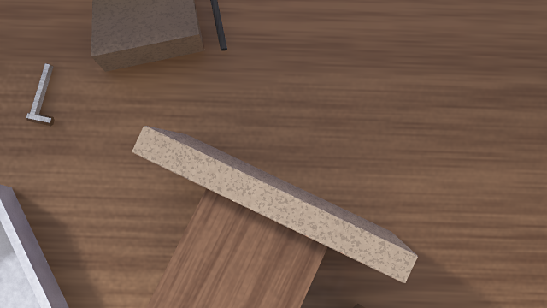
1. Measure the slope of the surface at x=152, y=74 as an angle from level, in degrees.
0 degrees.
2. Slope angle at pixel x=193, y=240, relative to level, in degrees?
0 degrees.
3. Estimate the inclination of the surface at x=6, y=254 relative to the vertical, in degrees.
90 degrees.
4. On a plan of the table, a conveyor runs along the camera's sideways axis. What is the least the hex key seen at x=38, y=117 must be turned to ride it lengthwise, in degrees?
78 degrees.
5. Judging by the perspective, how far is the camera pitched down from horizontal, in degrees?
80 degrees.
